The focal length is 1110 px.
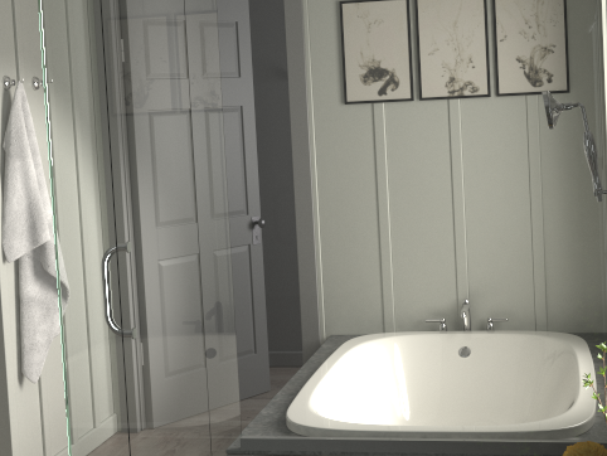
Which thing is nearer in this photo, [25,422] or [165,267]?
[165,267]

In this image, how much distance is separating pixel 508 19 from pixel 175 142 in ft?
2.23

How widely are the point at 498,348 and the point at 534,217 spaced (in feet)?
0.84

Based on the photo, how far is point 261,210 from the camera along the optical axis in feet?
7.07

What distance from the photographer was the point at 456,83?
2041 millimetres

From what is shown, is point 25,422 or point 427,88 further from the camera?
point 25,422

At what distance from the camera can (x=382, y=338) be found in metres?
2.13

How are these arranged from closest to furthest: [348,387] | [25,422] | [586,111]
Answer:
[586,111], [348,387], [25,422]

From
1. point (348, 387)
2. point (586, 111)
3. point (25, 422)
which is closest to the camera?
point (586, 111)

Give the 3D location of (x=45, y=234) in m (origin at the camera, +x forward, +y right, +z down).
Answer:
(4.42, -1.02, 0.03)

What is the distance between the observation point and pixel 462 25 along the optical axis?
79.7 inches

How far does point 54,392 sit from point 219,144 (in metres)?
2.93

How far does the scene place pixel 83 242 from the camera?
7.36ft

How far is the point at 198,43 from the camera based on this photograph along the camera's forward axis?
7.03 ft

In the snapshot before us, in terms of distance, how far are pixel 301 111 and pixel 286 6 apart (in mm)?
200

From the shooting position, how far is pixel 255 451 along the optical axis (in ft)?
7.27

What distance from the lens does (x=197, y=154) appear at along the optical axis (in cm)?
217

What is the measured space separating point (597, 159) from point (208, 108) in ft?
2.43

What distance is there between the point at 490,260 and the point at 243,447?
24.2 inches

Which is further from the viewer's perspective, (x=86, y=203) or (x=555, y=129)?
(x=86, y=203)

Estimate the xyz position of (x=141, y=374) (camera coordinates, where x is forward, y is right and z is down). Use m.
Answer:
(2.25, -0.32, 0.29)

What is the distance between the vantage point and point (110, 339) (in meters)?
2.25

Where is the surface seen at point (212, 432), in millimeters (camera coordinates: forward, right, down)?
(2229, -181, 404)
